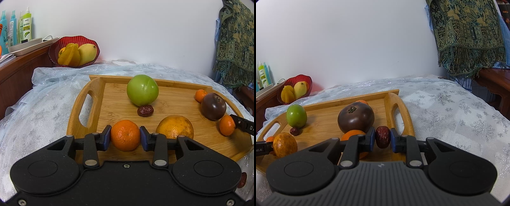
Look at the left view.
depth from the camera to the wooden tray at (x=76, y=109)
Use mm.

163

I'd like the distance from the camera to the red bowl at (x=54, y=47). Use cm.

40

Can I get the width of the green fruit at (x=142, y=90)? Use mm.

58

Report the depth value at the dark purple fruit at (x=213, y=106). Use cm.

20

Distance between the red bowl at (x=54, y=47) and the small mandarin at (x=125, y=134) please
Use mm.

481

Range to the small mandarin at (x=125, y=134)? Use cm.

14

